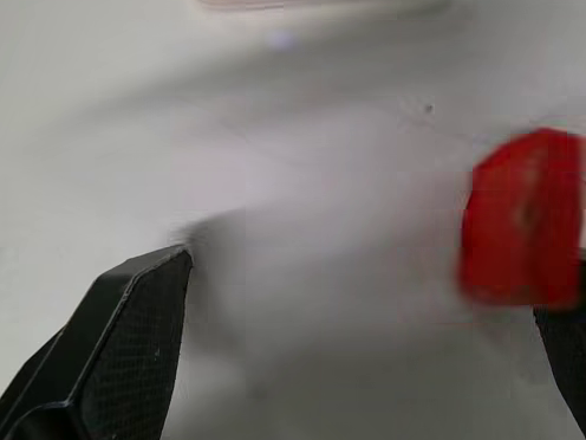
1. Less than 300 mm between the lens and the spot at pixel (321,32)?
Yes
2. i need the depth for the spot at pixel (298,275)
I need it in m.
0.12
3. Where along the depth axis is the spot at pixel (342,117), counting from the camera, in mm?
121
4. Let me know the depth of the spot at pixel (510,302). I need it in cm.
9
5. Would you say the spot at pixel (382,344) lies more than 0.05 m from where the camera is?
Yes
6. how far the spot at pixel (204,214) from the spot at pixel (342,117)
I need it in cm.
4
